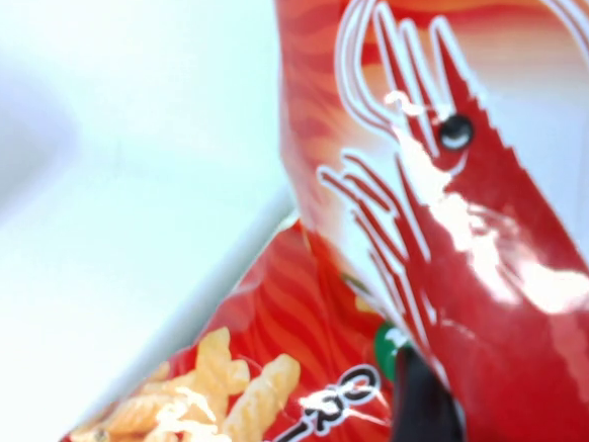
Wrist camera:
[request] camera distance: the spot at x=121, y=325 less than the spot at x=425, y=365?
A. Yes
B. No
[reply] B. No
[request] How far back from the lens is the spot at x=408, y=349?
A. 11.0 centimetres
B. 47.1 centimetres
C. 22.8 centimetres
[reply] A. 11.0 centimetres
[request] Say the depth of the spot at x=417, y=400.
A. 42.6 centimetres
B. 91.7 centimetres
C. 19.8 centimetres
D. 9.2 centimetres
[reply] D. 9.2 centimetres
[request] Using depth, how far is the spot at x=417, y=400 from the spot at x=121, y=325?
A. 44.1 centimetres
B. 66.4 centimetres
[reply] B. 66.4 centimetres
